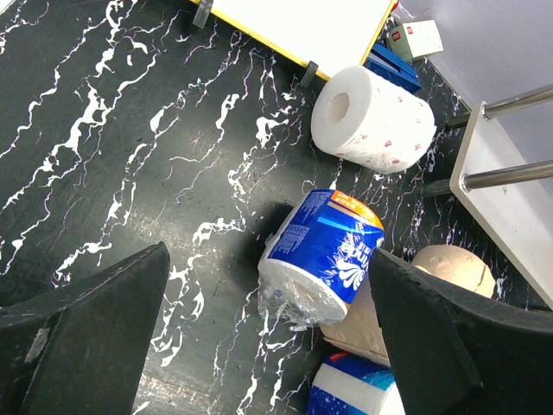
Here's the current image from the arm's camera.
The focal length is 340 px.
> Which side of the white roll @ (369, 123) do I nudge, right or left, so it ends up farther from the middle of the image?
left
> Turned upside down by a half turn, would the image show the white roll in its left half?
yes
